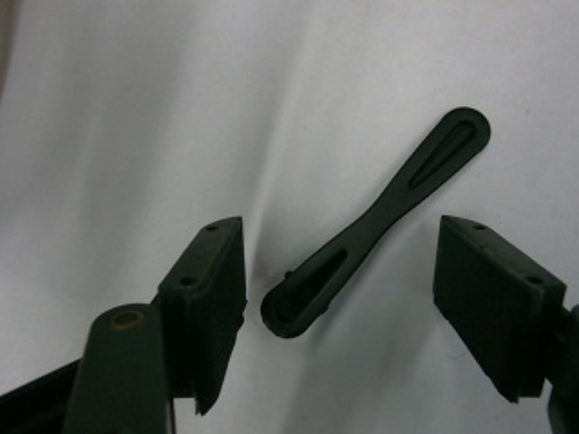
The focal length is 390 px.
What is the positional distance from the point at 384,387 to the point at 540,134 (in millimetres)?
83

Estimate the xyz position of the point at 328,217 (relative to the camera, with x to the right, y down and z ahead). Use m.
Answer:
(0.012, 0.000, 0.116)

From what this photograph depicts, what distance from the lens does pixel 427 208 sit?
4.34 inches

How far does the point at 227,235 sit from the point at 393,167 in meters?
0.054

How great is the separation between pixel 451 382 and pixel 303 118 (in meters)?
0.087

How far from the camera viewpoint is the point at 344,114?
11.5cm

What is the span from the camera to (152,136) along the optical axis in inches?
5.02

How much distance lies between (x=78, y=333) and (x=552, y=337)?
5.23 inches

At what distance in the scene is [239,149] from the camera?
122 mm

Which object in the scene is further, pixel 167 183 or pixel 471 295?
pixel 167 183

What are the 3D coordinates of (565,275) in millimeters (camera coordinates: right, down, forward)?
(75, 16, 102)

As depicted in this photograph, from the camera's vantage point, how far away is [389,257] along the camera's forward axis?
0.112 metres

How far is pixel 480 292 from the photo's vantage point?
0.248 ft

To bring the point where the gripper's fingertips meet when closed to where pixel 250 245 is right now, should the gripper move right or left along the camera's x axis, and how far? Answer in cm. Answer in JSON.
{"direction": "left", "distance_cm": 2.7}

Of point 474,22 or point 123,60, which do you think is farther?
point 123,60

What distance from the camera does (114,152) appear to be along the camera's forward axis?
5.12 inches

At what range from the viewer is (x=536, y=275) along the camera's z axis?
0.066m

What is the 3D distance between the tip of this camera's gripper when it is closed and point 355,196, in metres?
0.014

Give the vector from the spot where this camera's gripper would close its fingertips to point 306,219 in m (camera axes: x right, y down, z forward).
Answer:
(-0.010, -0.007, 0.004)

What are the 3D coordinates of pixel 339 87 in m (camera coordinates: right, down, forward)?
(0.015, -0.038, 0.116)

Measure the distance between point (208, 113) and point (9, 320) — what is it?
9.7cm

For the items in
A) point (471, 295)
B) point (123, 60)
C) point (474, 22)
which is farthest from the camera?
point (123, 60)

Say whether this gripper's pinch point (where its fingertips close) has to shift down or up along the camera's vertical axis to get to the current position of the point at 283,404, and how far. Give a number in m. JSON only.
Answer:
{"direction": "down", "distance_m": 0.048}

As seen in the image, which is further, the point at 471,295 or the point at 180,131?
the point at 180,131

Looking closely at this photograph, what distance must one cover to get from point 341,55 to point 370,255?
0.197 ft

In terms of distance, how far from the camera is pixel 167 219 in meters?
0.126

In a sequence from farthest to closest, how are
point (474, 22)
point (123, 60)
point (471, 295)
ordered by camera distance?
point (123, 60)
point (474, 22)
point (471, 295)
